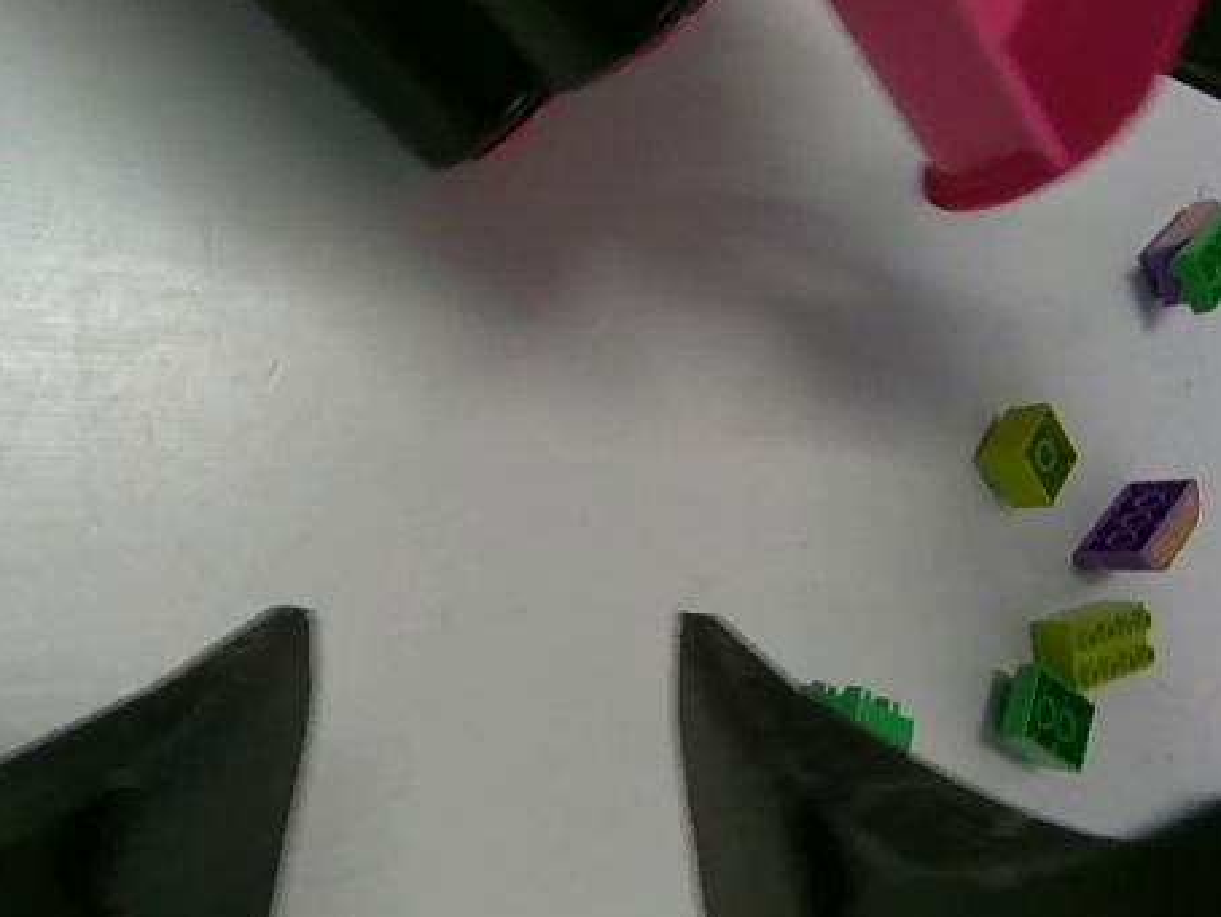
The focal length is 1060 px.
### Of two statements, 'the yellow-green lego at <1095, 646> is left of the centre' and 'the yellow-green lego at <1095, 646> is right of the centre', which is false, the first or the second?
the first

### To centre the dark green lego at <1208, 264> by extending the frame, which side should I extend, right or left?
right

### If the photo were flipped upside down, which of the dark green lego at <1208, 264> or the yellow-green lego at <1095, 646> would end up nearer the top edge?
the yellow-green lego

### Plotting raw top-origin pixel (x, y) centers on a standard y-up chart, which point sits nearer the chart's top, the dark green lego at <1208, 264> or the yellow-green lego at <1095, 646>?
the yellow-green lego

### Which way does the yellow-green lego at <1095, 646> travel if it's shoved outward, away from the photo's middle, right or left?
right

